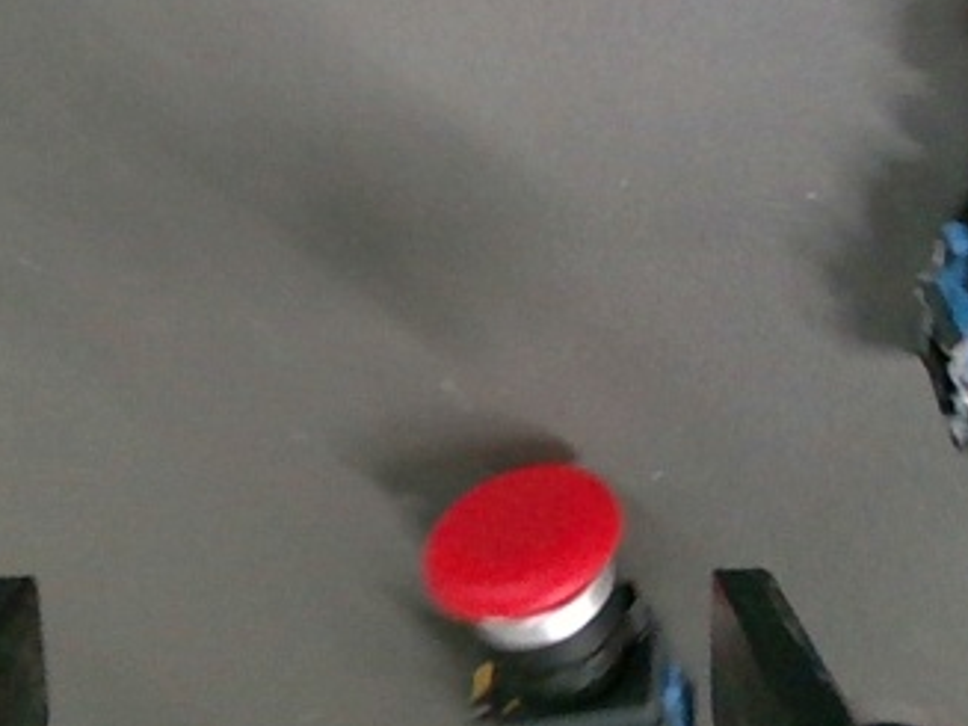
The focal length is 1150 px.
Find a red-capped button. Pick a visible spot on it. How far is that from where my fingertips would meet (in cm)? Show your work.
Where the fingertips would meet: pixel (381, 648), depth ≈ 16.4 cm
Red-capped button: pixel (534, 534), depth ≈ 20.7 cm
Forward = object depth - fingertip depth = 20.7 - 16.4 = 4.3 cm
Right of the fingertips ≈ 2.5 cm
Down from the fingertips ≈ -0.4 cm
Straight-line distance = √(forward² + right² + down²) = √(4.3² + 2.5² + (-0.4)²) = 5.0 cm
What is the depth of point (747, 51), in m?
0.195
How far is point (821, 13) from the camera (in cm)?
19.1
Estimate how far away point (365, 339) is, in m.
0.226
